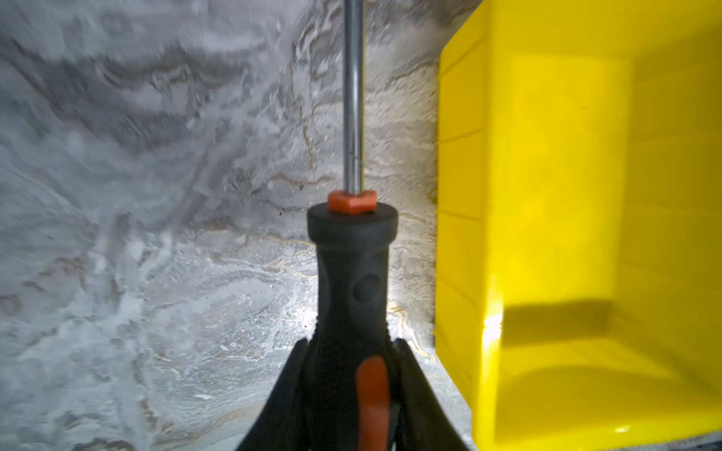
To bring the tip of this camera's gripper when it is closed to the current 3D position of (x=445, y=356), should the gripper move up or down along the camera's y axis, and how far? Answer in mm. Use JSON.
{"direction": "down", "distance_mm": 44}

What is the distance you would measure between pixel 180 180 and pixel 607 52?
0.33m

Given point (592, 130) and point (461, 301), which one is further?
point (592, 130)

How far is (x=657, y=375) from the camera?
0.18 m

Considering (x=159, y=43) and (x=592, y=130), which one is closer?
(x=159, y=43)

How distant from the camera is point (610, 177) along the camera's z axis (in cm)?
20.7

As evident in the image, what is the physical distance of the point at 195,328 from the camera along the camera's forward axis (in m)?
0.18

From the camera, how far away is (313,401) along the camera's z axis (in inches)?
2.82

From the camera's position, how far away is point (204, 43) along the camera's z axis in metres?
0.17

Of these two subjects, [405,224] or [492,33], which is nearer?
[492,33]

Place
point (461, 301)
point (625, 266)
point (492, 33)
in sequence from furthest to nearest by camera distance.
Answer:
point (625, 266) → point (461, 301) → point (492, 33)

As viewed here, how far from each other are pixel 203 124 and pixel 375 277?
0.17m

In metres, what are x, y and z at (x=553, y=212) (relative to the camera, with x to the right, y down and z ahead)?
(0.160, -0.003, 0.205)

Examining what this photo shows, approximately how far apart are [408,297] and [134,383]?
0.21 meters

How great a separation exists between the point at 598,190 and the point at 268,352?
291mm

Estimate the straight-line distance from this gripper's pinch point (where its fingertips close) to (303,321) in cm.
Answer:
10.9

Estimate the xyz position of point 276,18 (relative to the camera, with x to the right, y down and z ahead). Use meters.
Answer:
(-0.055, -0.126, 0.170)

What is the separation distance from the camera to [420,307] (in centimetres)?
20.3

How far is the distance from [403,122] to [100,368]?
27.4 centimetres

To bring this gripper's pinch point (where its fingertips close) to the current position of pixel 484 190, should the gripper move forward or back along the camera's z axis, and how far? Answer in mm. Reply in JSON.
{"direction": "forward", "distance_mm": 29}

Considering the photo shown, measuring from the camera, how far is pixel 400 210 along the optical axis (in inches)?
7.60

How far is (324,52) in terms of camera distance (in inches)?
6.92

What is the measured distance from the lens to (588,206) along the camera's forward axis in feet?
0.68

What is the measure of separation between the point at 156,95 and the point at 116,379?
19.0cm

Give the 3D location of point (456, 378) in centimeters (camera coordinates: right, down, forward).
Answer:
(6.5, 10.0, 16.6)

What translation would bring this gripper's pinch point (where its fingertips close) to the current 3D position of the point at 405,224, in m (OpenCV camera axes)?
(0.038, -0.046, 0.101)

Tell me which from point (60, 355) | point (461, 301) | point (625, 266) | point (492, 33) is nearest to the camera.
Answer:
point (492, 33)
